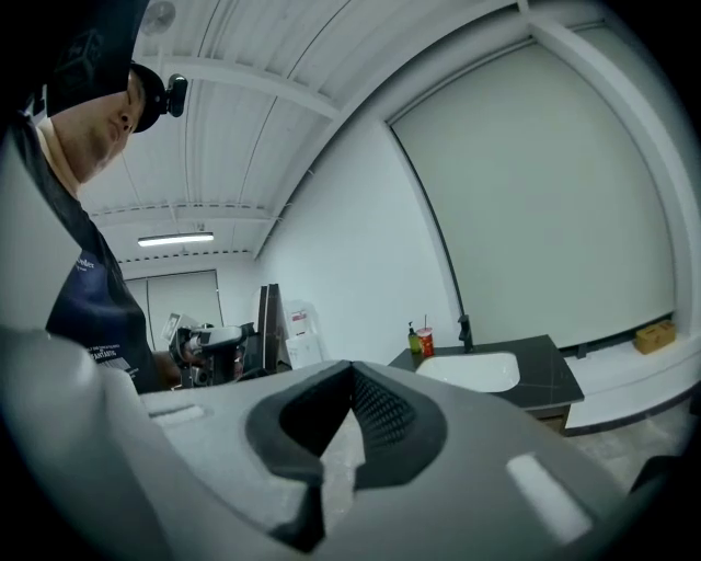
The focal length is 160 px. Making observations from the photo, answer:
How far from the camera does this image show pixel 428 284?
3.149 ft

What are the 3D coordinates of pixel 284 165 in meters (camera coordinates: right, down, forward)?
(-0.814, -1.400, 1.750)

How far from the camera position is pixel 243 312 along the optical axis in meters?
3.535

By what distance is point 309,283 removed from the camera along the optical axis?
2.036 metres

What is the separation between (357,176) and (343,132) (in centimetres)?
62.2

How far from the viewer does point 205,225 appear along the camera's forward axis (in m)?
2.241

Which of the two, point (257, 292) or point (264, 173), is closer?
point (264, 173)

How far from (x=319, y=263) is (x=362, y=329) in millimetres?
864

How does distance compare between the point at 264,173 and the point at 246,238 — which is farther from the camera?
the point at 246,238

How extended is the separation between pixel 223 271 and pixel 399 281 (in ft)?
13.548

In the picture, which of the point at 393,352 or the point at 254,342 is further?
the point at 254,342

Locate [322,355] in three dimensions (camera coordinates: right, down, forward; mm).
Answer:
(-340, 981, 1959)

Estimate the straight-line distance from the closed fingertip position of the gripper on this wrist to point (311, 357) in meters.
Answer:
2.026

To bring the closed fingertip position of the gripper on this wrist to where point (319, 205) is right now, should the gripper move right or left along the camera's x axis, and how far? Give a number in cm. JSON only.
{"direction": "left", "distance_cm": 33.0}

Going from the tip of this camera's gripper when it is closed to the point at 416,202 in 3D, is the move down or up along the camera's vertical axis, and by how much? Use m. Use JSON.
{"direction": "up", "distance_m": 0.537}

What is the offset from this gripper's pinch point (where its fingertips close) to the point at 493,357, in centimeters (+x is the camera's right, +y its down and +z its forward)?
(64.6, 30.1, 44.4)

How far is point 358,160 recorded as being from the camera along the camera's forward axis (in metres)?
1.259

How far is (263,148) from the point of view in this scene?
1.402m

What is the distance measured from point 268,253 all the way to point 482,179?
11.326 feet

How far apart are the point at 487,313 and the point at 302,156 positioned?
2.239 meters

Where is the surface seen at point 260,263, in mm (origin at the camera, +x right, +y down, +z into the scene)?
(-2211, -361, 3787)

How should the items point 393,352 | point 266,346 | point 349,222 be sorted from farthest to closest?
point 266,346 > point 349,222 > point 393,352

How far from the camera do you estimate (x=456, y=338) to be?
0.846 m

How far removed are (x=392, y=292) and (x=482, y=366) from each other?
0.731 meters

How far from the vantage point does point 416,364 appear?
758 millimetres

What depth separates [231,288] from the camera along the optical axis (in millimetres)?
3493

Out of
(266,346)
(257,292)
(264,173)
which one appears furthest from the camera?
(257,292)
